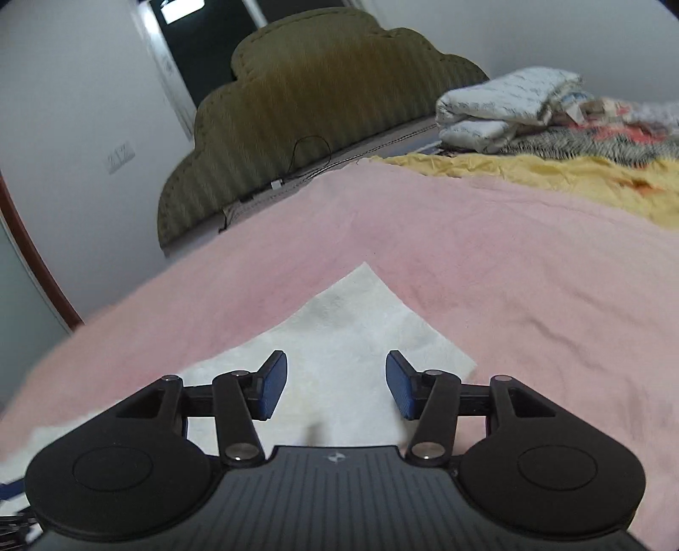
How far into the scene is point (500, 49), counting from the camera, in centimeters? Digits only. 140.3
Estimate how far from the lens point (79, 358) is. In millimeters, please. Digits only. 650
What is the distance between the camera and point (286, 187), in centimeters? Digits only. 133.4
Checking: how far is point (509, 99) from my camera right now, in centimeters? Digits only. 58.8
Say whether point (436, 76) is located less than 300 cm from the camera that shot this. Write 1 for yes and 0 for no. 1
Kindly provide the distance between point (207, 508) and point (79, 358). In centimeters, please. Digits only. 96.7
